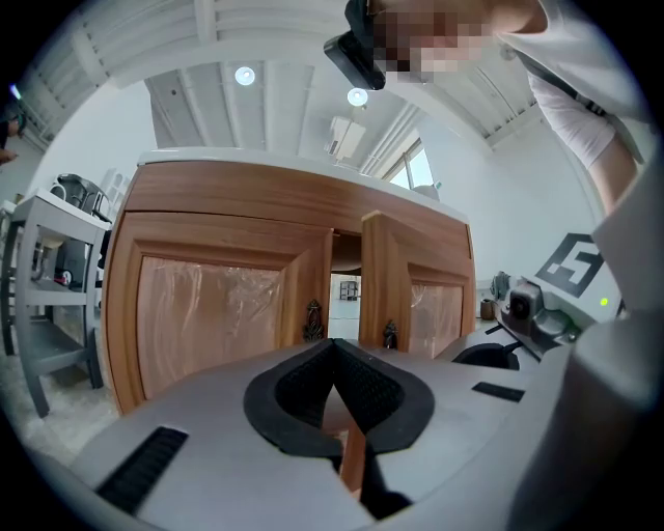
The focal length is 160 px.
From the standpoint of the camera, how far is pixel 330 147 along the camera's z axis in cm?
470.3

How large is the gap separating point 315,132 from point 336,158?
1394 millimetres

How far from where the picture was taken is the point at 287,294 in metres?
0.160

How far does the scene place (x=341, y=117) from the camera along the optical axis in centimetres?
399.7

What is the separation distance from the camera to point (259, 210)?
0.165m

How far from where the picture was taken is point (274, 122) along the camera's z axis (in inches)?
186.72

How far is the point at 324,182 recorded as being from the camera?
0.193 meters

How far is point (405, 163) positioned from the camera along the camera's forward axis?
4.329 m

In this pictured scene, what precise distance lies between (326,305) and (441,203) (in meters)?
0.290

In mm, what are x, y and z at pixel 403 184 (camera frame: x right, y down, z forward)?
(2342, -2607, 4564)

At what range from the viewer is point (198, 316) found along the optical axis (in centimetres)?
13.3

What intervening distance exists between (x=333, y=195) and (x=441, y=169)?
3986 millimetres

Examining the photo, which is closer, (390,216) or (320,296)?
(320,296)

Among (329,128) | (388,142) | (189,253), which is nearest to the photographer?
(189,253)

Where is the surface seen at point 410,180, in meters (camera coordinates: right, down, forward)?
(2.370, -2.489, 4.117)

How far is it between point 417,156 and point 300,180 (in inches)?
217.57

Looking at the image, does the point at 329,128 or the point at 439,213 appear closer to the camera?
the point at 439,213

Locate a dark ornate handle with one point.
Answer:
[391,335]
